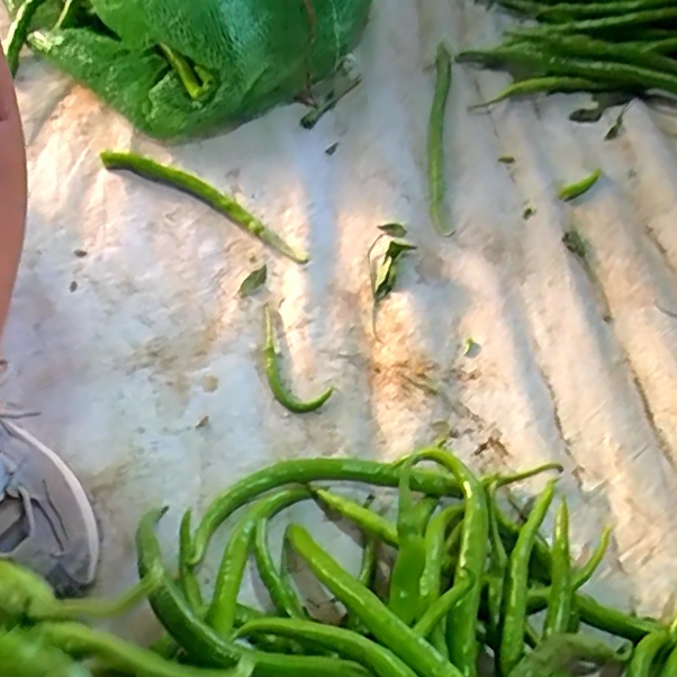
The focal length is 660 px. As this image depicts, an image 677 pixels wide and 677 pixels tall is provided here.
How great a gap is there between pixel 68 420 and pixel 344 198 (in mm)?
317

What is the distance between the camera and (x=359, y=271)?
1.947 feet

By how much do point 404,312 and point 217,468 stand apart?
20.6cm

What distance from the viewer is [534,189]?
0.642 meters

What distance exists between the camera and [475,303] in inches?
22.87

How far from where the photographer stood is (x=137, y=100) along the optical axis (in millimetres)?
637

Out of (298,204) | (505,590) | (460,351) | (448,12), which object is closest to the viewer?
(505,590)

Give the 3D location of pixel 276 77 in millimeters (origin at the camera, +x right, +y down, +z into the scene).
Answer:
(-64, -268, 673)

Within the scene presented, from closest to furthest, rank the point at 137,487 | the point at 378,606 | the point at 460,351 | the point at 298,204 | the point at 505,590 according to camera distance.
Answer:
the point at 378,606
the point at 505,590
the point at 137,487
the point at 460,351
the point at 298,204

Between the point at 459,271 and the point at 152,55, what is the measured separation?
0.400 meters

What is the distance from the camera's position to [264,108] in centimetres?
67.5

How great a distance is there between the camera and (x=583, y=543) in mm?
491

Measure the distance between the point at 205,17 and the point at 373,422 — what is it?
40.3cm

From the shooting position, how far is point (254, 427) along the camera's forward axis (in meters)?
0.520

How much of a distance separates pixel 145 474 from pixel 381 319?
0.230 m

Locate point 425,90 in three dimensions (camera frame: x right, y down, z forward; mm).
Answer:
(95, -269, 712)

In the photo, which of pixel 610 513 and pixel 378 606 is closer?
pixel 378 606

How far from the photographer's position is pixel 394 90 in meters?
0.707

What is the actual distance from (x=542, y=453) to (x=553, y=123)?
0.374 m

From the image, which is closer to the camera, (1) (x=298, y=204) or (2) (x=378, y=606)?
(2) (x=378, y=606)

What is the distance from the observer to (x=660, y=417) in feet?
1.716

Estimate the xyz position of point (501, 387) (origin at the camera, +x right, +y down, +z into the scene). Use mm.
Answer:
(135, 41, 546)

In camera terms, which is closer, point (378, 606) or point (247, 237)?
point (378, 606)
